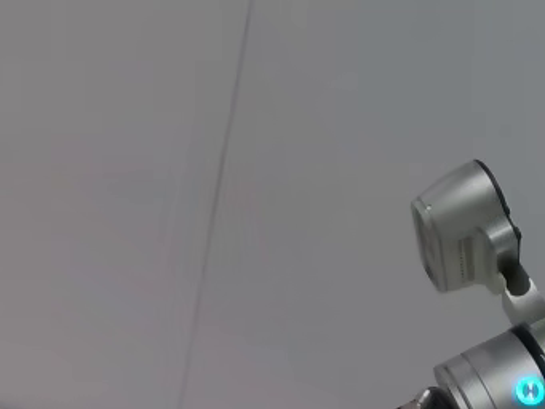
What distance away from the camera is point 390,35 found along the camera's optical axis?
0.903m

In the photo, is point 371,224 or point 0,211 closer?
point 371,224

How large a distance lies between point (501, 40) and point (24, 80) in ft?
1.771

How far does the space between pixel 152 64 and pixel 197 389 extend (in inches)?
13.34

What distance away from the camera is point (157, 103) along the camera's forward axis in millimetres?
1027

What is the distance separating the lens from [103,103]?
1.061m

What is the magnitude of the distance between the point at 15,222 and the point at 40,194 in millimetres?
46

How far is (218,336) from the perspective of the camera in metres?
0.963

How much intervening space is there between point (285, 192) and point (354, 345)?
0.539ft

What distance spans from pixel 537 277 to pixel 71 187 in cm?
51.8

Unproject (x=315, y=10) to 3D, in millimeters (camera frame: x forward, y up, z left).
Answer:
(947, 187, -42)

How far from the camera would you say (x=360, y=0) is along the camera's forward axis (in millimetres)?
923

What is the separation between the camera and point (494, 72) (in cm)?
84.8

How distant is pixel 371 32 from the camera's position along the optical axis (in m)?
0.913

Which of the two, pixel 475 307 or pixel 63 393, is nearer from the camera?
pixel 475 307

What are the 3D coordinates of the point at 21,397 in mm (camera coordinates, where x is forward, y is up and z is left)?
(1078, -210, 271)

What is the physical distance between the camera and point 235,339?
0.952m

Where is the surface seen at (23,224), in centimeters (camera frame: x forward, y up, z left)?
(109.7, -2.3, 27.2)

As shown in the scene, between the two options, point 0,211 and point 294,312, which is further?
point 0,211

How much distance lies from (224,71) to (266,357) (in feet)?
0.950

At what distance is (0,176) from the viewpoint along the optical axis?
43.93 inches
